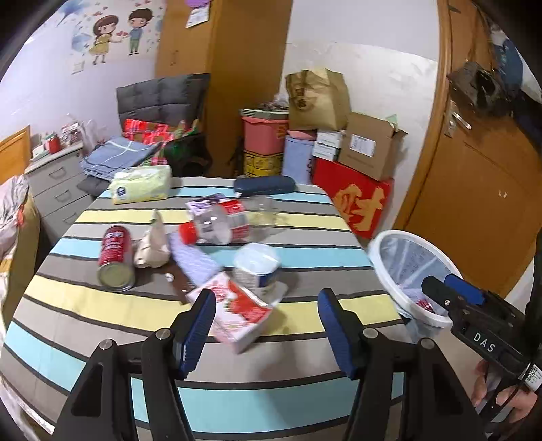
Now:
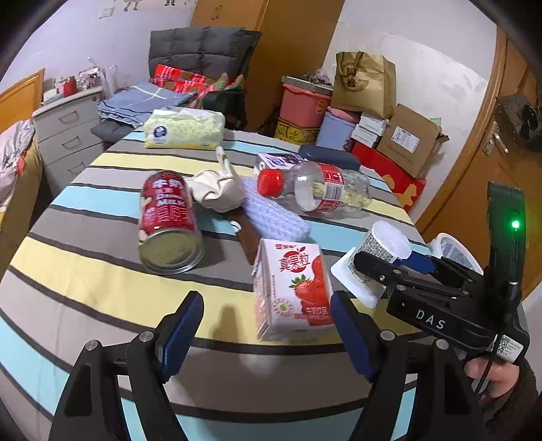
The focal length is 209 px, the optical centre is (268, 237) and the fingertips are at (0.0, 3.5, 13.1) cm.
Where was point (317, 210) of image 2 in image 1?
[234, 239]
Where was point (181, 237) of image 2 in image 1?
[118, 267]
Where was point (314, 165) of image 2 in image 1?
[216, 204]
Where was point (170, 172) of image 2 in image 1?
[117, 226]
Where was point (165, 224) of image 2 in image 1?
[108, 260]
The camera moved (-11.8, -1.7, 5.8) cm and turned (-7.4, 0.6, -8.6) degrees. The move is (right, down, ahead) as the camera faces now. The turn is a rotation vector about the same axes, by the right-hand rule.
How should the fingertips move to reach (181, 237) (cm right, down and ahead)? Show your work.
Match in image 1: (118, 267)
Lens distortion: too large to triangulate
Estimated depth: about 13.4 cm
Right of the camera: about -6.0 cm
Down from the camera: about 0.0 cm
From the fingertips = (right, down, depth) - fingertips = (-6.0, 0.0, 13.4) - (0.0, 3.5, 13.1) = (-6.0, -3.5, 0.3) cm
Is that point where the fingertips would close? no
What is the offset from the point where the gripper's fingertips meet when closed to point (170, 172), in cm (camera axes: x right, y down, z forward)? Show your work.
Match in image 1: (117, 226)
Lens distortion: too large to triangulate
Estimated depth: about 17.0 cm
Right of the camera: about -9.0 cm
Down from the camera: about -6.0 cm
From the fingertips = (right, down, depth) - fingertips = (-9.0, -6.0, 17.0) - (0.0, 3.5, 13.1) = (-9.0, -9.5, 3.9) cm
Is that point where the fingertips would close? no
